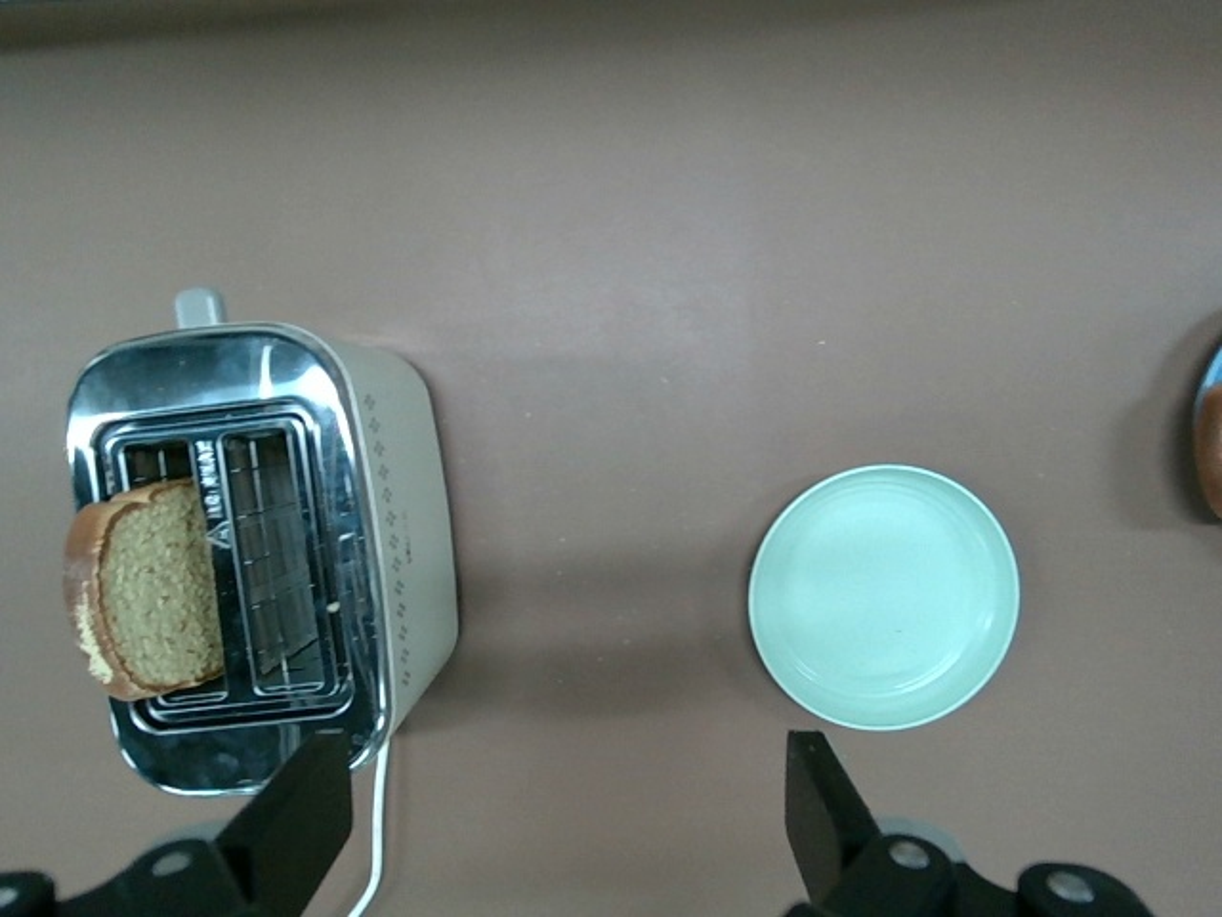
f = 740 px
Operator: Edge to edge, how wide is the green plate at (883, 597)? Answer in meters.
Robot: 0.201 meters.
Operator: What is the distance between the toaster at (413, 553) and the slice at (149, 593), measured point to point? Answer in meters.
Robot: 0.137 meters.
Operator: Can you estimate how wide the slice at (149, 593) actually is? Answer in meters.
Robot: 0.074 meters.
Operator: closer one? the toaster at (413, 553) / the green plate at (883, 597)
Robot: The toaster.
